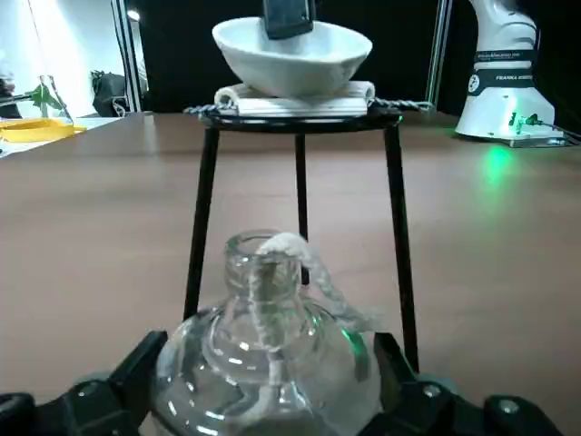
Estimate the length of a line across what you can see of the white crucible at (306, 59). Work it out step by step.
True span ≈ 5.4 cm
Edge pixels: (223, 54), (361, 63)
Apparent span = √((361 - 223)² + (63 - 54)²) = 138 px
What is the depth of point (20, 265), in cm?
28.0
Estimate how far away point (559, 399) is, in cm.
16.4
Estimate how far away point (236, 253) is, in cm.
13.2
